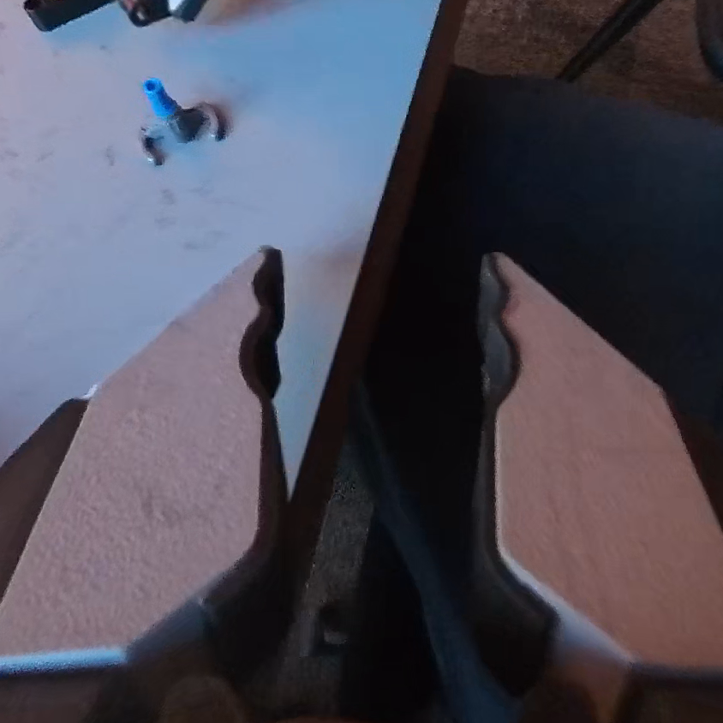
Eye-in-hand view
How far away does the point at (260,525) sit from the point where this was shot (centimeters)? 7.7
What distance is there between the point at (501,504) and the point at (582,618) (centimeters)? 1.5
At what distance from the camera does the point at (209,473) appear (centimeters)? 8.3
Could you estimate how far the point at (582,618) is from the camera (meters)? 0.067
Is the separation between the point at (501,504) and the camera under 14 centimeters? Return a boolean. True
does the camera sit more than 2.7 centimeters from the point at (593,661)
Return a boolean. True
